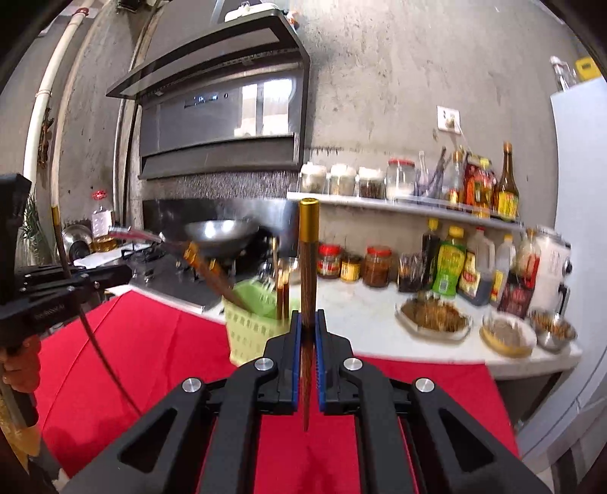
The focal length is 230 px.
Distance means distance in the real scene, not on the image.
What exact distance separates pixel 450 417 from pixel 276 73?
0.95 metres

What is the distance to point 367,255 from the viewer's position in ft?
2.51

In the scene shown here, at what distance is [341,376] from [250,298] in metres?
0.37

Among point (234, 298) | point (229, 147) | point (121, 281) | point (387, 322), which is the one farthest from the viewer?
point (229, 147)

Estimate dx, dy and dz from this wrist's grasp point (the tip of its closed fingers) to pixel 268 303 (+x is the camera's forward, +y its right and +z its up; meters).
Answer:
(0.283, -0.069, -0.043)

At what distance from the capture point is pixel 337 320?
57.0cm

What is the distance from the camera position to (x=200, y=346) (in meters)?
0.43

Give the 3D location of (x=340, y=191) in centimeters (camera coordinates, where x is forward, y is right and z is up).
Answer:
(69.5, 10.6, 20.8)

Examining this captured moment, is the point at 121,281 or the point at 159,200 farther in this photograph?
the point at 159,200

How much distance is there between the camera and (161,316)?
1.635ft

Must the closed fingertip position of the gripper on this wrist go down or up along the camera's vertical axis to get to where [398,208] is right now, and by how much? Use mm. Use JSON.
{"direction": "up", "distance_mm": 182}

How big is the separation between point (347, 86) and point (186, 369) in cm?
95.2

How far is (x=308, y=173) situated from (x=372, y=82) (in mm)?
432

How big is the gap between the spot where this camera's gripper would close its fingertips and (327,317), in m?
0.47

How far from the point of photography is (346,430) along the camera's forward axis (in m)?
0.27

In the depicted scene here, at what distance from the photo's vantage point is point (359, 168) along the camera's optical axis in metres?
0.75

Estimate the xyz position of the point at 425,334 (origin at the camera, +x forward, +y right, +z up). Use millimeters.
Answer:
(502, 292, -184)

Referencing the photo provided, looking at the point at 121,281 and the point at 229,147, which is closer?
the point at 121,281

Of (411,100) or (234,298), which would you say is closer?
(234,298)

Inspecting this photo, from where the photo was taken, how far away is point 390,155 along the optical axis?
705 millimetres

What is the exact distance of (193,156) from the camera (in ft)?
2.84

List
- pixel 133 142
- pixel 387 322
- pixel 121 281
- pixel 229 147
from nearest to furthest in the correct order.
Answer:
pixel 121 281, pixel 387 322, pixel 229 147, pixel 133 142

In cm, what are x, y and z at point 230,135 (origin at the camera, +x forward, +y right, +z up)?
(77.5, -29.3, 47.6)

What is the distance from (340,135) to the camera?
729mm

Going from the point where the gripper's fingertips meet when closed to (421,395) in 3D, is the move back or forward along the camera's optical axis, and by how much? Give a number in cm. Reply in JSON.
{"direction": "back", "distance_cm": 7.6}

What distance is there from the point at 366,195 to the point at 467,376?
1.832ft

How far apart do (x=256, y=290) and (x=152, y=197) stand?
3.398 ft
